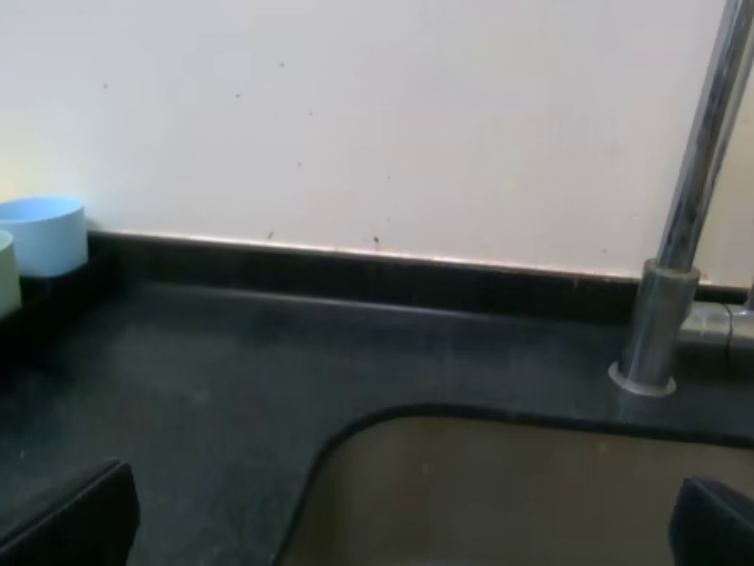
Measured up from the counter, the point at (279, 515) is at 0.0 cm.
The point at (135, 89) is 17.1 cm above the counter.
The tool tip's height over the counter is 16.1 cm.
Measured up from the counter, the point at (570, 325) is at 0.0 cm.
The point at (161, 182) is 9.4 cm above the counter.
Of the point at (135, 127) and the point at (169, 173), the point at (135, 127) is higher.
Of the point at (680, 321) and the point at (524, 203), the point at (524, 203) is higher.
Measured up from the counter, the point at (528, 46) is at 21.4 cm.
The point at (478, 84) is 18.6 cm above the counter.
